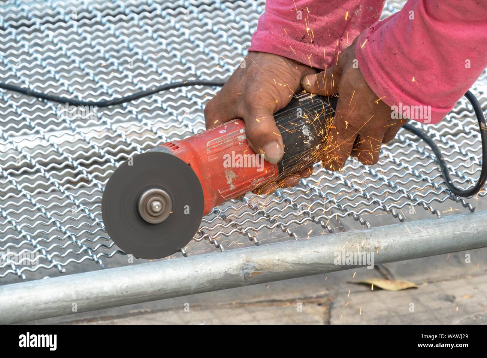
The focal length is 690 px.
<question>Planning a pinch grasp: is the grinder cutting disc seen at (152, 205) narrower than the 60 mm finger gap?</question>
<answer>no</answer>
<question>Can u tell how long the dry leaf seen at (389, 284) is
A rough figure will do. Reply in plain English.</question>
<answer>End to end, the dry leaf seen at (389, 284) spans about 85 mm.</answer>
<question>Work out how far the dry leaf seen at (389, 284) is from the camera's viewpoint. A rough figure will do. Reply in plain English.</question>
<answer>The dry leaf seen at (389, 284) lies at roughly 883 mm from the camera.</answer>
<question>For this image, determine the depth of the grinder cutting disc seen at (152, 205). A rough figure will do. Reply in plain English.</question>
<answer>The scene depth at the grinder cutting disc seen at (152, 205) is 648 mm.</answer>
<question>Check the length of the angle grinder seen at (203, 176). A rough figure will do. Reply in plain English.</question>
<answer>The true length of the angle grinder seen at (203, 176), not its pixel size, is 253 mm.</answer>
<question>If I'm looking through this camera, how far away is the angle grinder seen at (203, 176)? A rough figure will do. Reply in plain English.</question>
<answer>The estimated depth of the angle grinder seen at (203, 176) from the camera is 697 mm.</answer>
